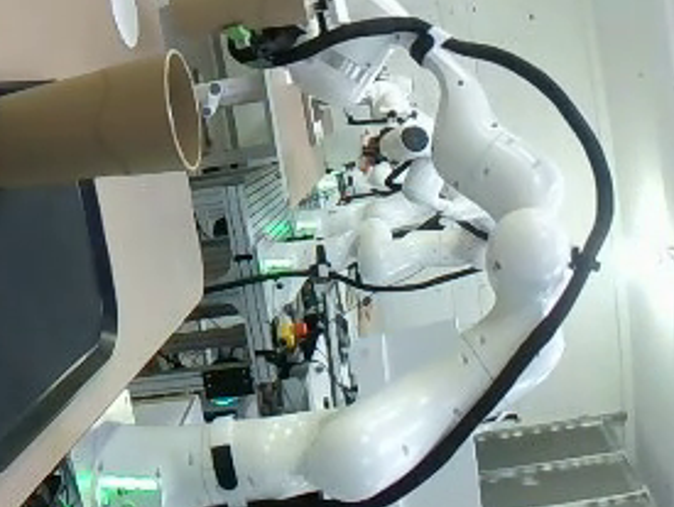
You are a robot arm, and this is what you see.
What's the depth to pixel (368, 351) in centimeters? 282.3 cm
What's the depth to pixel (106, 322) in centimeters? 82.3 cm
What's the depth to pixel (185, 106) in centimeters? 64.2 cm
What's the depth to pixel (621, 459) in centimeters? 544.6 cm
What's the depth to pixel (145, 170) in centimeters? 59.3 cm
